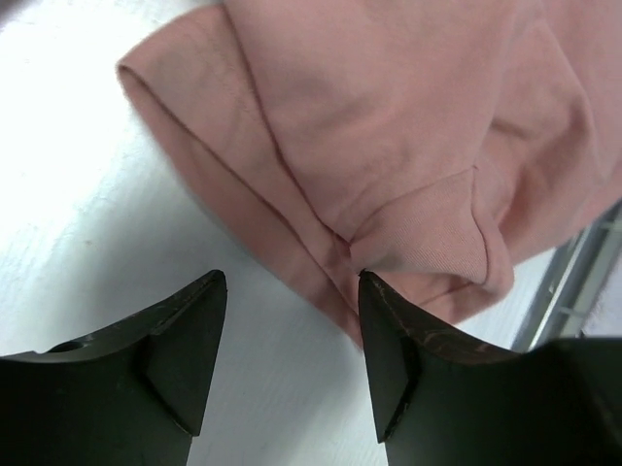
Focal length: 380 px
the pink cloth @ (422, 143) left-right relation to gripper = right
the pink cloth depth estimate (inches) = 5.3
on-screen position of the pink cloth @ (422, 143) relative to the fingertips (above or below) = above
